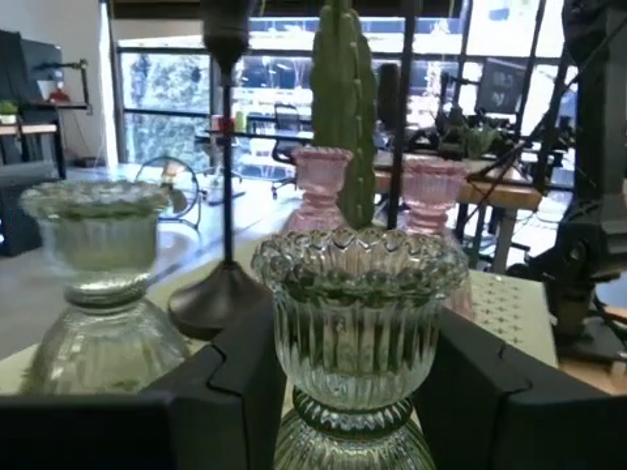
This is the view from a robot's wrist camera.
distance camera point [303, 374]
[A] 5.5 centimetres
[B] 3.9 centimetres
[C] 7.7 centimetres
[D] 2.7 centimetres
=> [C]
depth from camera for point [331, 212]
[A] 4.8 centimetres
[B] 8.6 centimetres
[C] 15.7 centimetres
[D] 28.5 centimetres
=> [D]
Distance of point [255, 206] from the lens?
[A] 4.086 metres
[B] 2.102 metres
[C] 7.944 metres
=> [A]
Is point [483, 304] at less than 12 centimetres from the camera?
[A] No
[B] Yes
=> [A]
